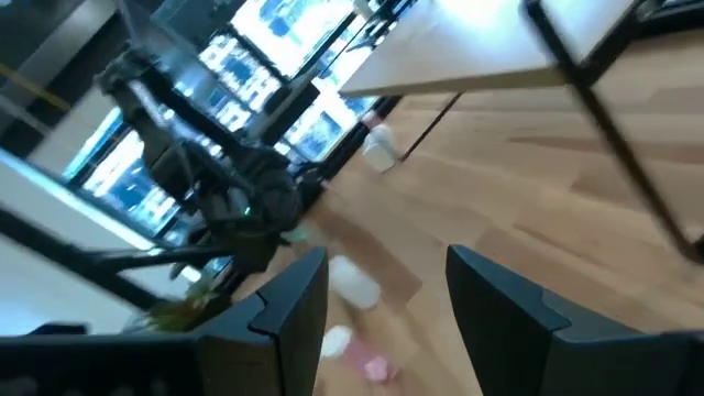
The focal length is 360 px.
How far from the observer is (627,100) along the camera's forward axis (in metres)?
0.317

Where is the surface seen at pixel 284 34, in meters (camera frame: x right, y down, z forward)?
(-0.735, -1.600, 3.461)

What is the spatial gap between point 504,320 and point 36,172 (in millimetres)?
3686

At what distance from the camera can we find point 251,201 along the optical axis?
463 millimetres

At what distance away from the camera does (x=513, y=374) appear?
0.070 metres

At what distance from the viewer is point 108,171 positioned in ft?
9.746

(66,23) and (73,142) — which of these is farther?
(73,142)

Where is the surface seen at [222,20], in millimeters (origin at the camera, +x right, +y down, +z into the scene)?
(-500, -652, 1292)

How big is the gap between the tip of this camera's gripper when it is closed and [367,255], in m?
0.356

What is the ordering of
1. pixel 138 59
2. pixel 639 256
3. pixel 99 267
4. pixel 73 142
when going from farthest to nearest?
pixel 73 142, pixel 99 267, pixel 138 59, pixel 639 256

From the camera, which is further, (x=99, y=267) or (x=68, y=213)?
(x=68, y=213)

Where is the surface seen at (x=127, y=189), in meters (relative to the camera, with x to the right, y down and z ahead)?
(-2.007, -0.078, 3.049)

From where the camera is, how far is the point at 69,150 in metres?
2.816

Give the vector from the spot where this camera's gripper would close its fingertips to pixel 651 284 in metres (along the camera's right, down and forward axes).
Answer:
(0.164, 0.033, 0.102)

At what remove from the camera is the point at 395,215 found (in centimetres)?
47.6

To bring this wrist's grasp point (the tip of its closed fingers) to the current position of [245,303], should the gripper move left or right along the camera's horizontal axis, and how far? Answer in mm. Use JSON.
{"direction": "left", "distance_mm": 33}

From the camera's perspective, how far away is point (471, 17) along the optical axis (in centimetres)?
28.7

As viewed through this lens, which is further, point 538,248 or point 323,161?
point 323,161

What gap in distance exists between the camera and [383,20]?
233.3 centimetres

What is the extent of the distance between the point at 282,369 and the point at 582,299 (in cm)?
23.9

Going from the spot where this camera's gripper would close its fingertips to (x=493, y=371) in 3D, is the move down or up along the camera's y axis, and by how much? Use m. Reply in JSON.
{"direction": "down", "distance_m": 0.019}

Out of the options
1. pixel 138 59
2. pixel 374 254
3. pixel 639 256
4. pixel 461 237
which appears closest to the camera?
pixel 639 256

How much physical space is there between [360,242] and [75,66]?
3.294 meters

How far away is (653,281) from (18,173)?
12.035 feet

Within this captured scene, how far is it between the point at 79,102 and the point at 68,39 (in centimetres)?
46.2

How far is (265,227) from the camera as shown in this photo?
515mm

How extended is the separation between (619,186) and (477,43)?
0.506 feet
